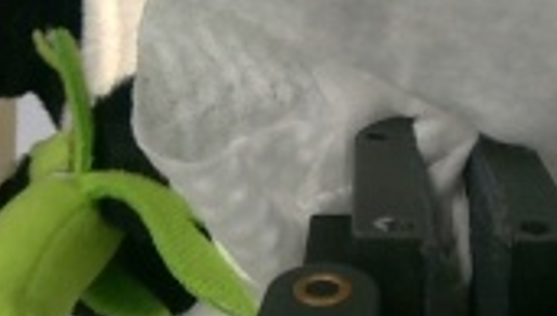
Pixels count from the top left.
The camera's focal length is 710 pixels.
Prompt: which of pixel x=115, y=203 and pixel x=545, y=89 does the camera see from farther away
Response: pixel x=115, y=203

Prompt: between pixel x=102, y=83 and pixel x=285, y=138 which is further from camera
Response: pixel x=102, y=83

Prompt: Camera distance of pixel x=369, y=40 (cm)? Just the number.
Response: 9.4

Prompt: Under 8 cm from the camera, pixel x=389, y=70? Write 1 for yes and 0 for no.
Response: 0

